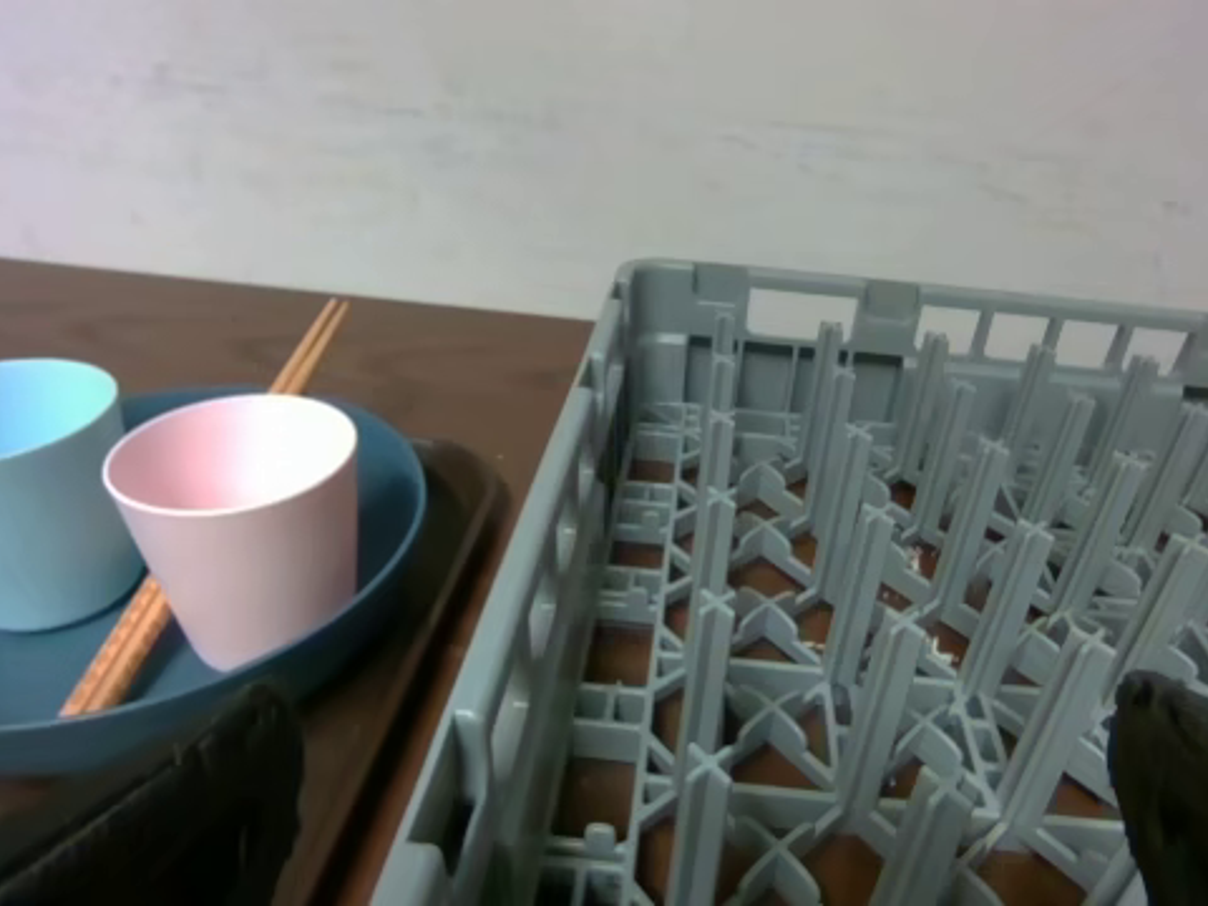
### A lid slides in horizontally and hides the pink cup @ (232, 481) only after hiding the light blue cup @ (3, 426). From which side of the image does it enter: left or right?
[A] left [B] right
A

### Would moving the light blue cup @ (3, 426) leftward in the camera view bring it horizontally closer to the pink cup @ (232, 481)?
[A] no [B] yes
A

